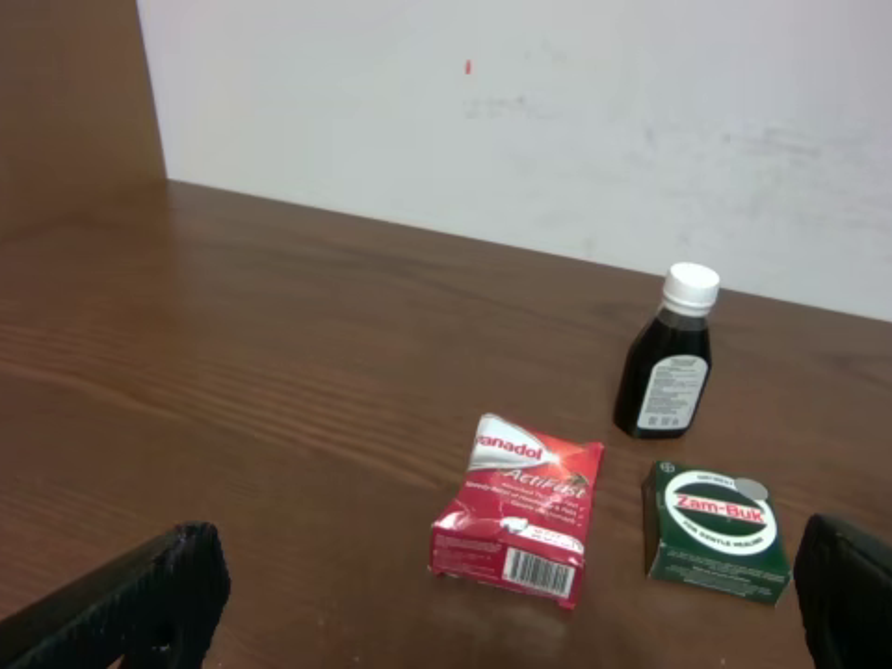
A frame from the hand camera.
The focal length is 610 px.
<question>Left or right: which direction should I push the green Zam-Buk box at pixel x=712, y=539 to widen its gap from the photo's centre line? Answer in JSON.</question>
<answer>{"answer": "right"}</answer>
<question>Would a robot be mistaken if it reported that the red Panadol packet at pixel x=511, y=526 appears right of the white cap at pixel x=692, y=279 in the camera image? Answer in JSON.</question>
<answer>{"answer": "yes"}</answer>
<question>Is it wrong to say the white cap at pixel x=692, y=279 isn't to the left of the red Panadol packet at pixel x=511, y=526? Answer in JSON.</question>
<answer>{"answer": "no"}</answer>
